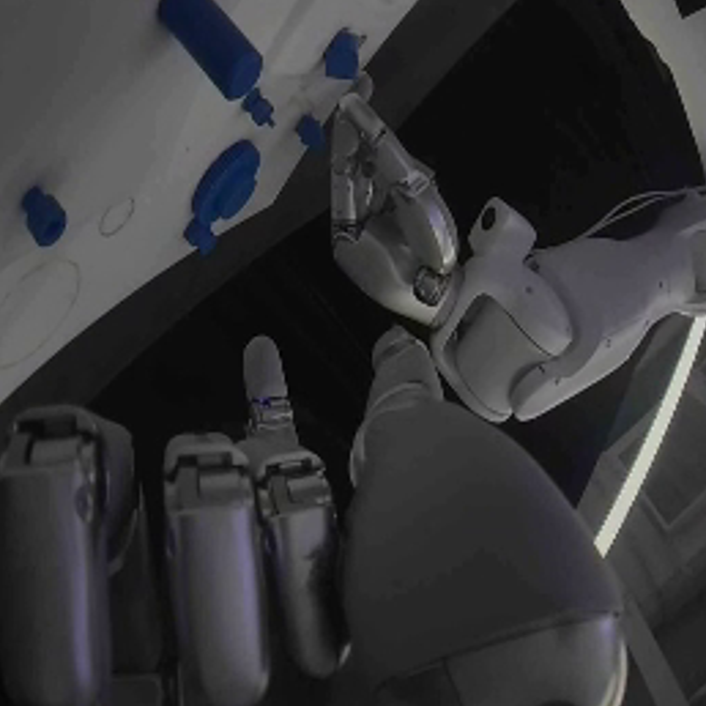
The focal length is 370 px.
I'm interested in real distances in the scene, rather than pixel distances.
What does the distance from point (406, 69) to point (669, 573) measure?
259.2cm

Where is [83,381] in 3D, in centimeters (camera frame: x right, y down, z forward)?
(-24.0, 1.5, 27.7)

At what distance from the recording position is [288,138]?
1.039ft

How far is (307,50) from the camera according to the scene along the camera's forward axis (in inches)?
8.06

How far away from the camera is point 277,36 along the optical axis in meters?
0.181

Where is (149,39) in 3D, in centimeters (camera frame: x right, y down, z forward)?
(-6.8, -8.6, 9.8)

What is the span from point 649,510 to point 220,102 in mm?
2669

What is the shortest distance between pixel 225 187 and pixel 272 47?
0.088m

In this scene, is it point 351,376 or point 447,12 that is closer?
point 447,12

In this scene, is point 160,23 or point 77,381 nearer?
point 160,23

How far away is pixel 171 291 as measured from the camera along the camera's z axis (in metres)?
0.342

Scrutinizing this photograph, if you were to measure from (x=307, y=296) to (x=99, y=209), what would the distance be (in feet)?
2.245

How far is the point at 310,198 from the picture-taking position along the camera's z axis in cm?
57.3

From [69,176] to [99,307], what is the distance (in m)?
0.140

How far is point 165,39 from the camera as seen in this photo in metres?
0.104

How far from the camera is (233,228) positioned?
0.375m

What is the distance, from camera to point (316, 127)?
12.03 inches

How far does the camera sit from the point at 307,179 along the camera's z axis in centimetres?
48.0

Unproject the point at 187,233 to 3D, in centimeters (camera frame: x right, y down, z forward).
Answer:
(-12.9, -7.7, 27.0)

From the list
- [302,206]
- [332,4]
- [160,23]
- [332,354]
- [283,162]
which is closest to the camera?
[160,23]

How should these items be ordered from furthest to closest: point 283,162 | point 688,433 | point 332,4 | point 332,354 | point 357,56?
point 688,433, point 332,354, point 283,162, point 357,56, point 332,4

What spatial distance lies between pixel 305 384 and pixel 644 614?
239.0cm

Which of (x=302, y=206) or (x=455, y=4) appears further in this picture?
(x=302, y=206)
